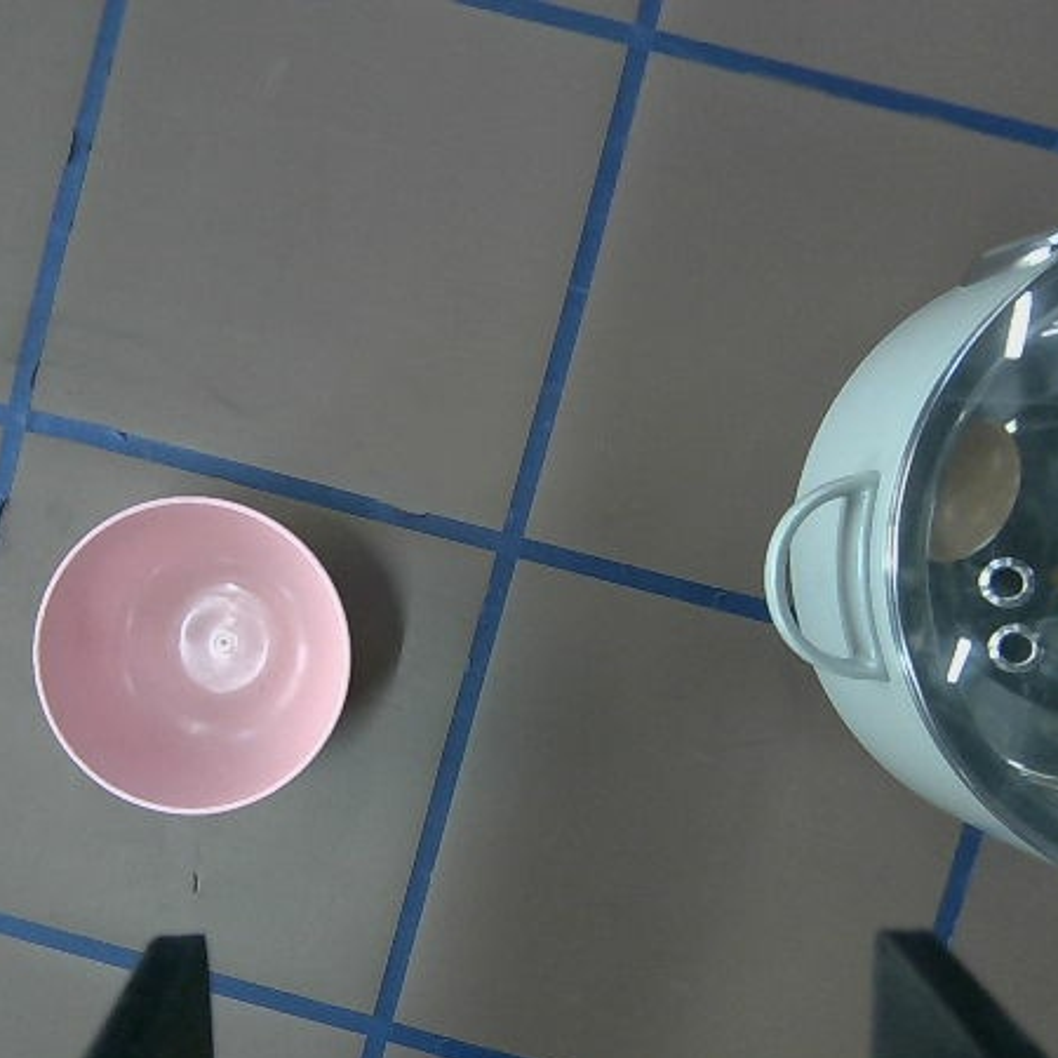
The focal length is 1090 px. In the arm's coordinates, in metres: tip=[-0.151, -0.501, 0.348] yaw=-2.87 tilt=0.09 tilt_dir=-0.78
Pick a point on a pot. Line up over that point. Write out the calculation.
Pot: at (842, 485)
Spot straight below the gripper: (512, 671)
Offset right in the picture: about 0.116 m
Offset up in the picture: about 0.080 m
Picture right, in the arm's axes = (cos(yaw), sin(yaw)) = (cos(-2.87), sin(-2.87)) = (-0.963, -0.268)
Picture up, in the arm's axes = (-sin(yaw), cos(yaw)) = (0.268, -0.963)
Move = offset right * picture right + offset up * picture up = 0.116 * (-0.963, -0.268) + 0.080 * (0.268, -0.963) = (-0.090, -0.108) m
Goal = tip + move = (-0.151, -0.501) + (-0.090, -0.108) = (-0.241, -0.609) m
Distance to move = sqrt((-0.090)^2 + (-0.108)^2) = 0.141 m
Already lined up (within 0.02 m)? 0.141 >= 0.02, so no
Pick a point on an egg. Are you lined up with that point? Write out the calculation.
Egg: at (972, 485)
Spot straight below the gripper: (512, 671)
Offset right in the picture: about 0.177 m
Offset up in the picture: about 0.081 m
Picture right, in the arm's axes = (cos(yaw), sin(yaw)) = (cos(-2.87), sin(-2.87)) = (-0.963, -0.268)
Picture up, in the arm's axes = (-sin(yaw), cos(yaw)) = (0.268, -0.963)
Move = offset right * picture right + offset up * picture up = 0.177 * (-0.963, -0.268) + 0.081 * (0.268, -0.963) = (-0.149, -0.125) m
Goal = tip + move = (-0.151, -0.501) + (-0.149, -0.125) = (-0.300, -0.626) m
Distance to move = sqrt((-0.149)^2 + (-0.125)^2) = 0.194 m
Lined up (within 0.02 m)? 0.194 >= 0.02, so no
